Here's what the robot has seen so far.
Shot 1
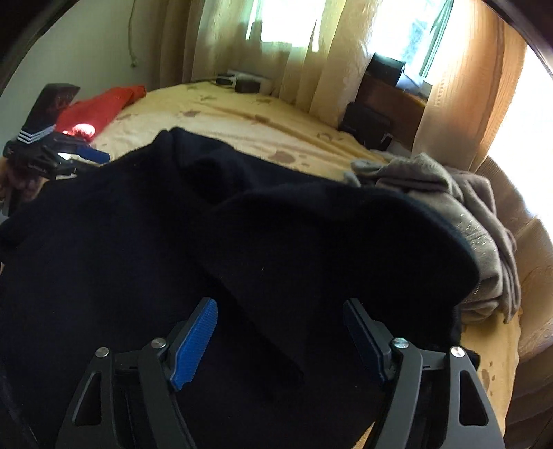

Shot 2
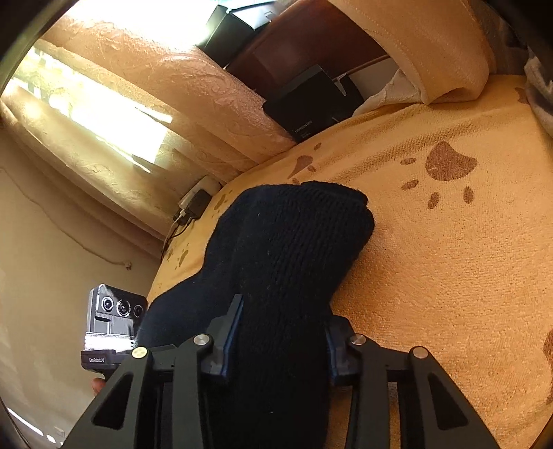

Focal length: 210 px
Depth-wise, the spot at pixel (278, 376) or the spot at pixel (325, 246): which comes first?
The spot at pixel (278, 376)
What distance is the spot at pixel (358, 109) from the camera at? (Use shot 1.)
364 millimeters
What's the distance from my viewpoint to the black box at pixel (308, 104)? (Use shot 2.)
221 millimeters
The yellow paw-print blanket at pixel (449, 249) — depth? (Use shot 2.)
85 millimeters
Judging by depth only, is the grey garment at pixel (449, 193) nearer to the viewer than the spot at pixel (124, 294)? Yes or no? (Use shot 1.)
No
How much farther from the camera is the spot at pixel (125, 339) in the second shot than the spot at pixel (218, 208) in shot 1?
37 millimeters
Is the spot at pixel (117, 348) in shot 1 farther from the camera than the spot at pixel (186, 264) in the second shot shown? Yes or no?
No
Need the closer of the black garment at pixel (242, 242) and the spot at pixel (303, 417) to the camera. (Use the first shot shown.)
The spot at pixel (303, 417)
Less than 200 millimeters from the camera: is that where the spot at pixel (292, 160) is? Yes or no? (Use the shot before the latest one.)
No
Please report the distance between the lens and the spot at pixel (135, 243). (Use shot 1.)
151 millimeters
